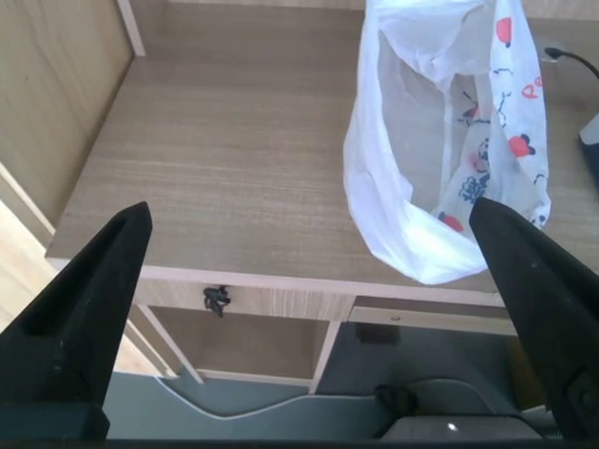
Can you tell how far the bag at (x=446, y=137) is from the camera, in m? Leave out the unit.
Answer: 0.491
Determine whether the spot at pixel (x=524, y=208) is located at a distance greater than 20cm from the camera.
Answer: yes
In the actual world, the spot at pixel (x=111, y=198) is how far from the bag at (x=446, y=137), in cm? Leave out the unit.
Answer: 37.5
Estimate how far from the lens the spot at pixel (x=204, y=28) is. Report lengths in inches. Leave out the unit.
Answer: 23.8
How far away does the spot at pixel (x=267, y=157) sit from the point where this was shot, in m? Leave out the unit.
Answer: 0.465
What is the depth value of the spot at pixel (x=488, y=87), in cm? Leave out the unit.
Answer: 45.7
